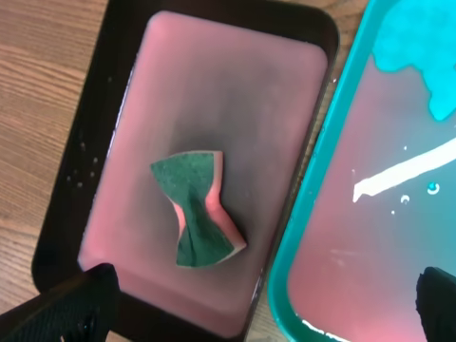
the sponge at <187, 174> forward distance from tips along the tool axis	13.8 centimeters
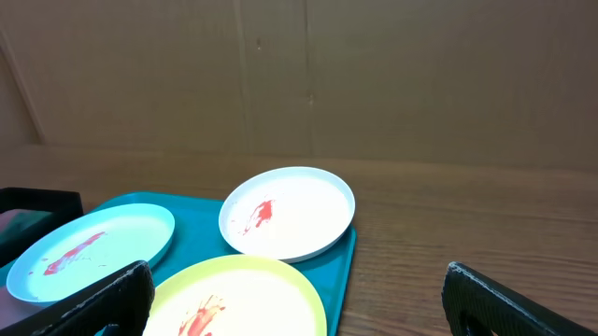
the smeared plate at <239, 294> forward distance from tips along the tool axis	15.9 centimeters
